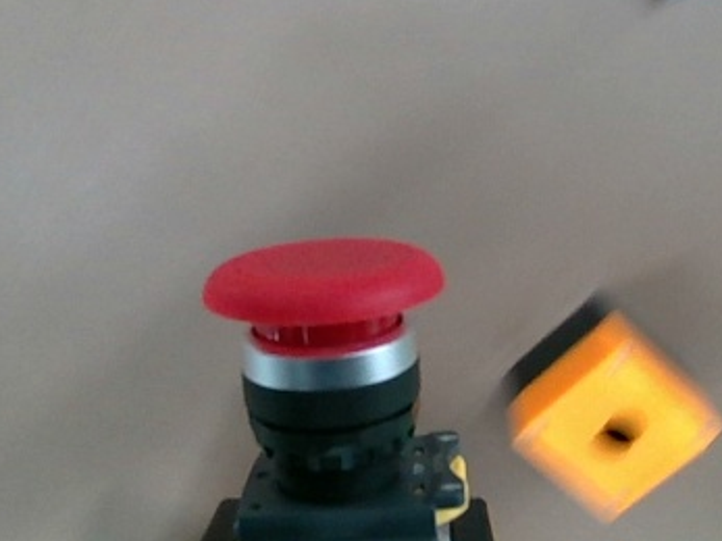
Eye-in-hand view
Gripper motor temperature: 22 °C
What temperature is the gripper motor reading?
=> 22 °C
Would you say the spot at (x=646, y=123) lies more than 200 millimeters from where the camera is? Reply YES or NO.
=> YES
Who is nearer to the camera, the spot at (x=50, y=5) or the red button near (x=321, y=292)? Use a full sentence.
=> Of the spot at (x=50, y=5) and the red button near (x=321, y=292), nearest the camera position is the red button near (x=321, y=292).
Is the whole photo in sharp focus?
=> No, the photo is soft overall and the orange object on the right is visibly blurred.
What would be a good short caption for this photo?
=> Red mushroom push button beside an orange block
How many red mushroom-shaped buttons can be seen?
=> There is one red mushroom-shaped button.
